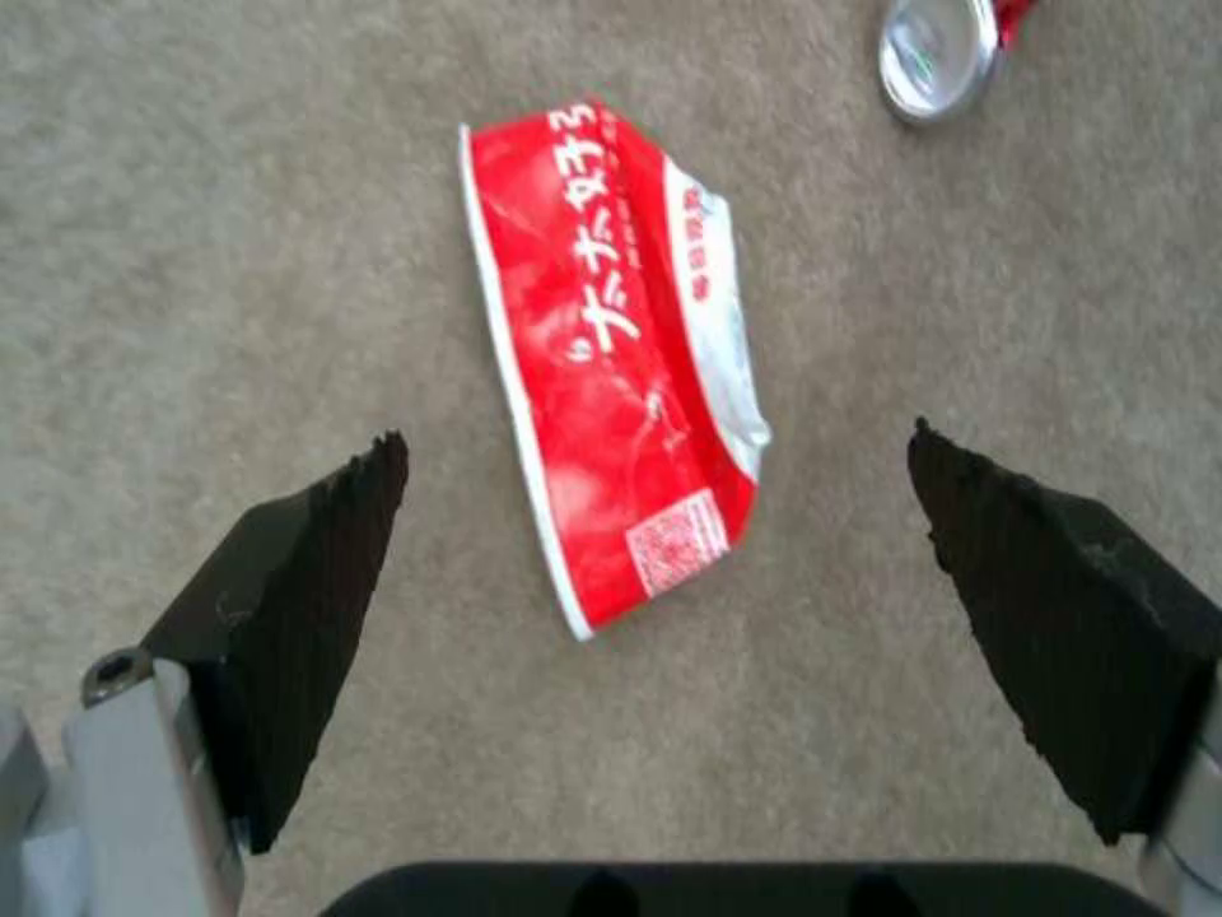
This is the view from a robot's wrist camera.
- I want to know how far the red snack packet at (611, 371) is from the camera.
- 0.239 m
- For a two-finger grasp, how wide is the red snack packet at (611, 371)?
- 0.093 m
